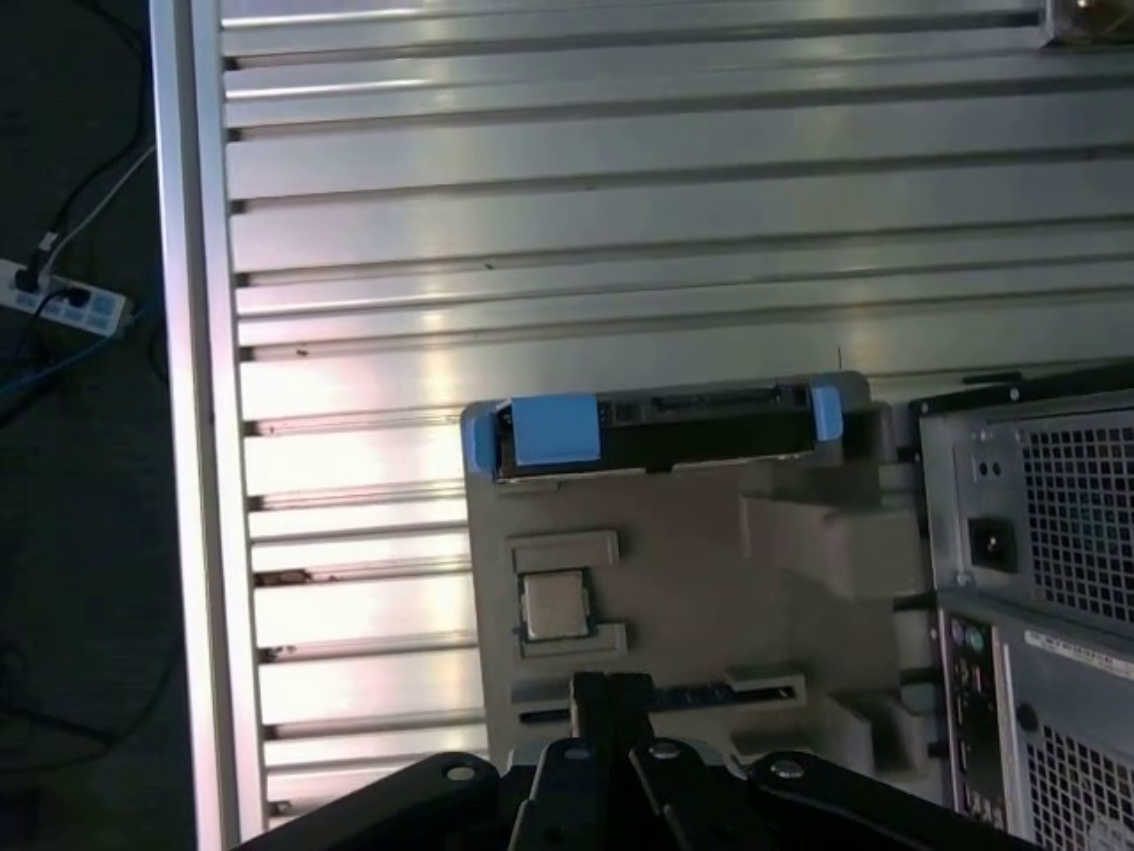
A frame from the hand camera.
- Checking: how far is the square silver processor chip at (557, 612) from my camera right now, in centimeters?
- roughly 35.3 cm
- Determine whether the square silver processor chip at (557, 612) is narrower than 6 cm. (yes/no)
- yes
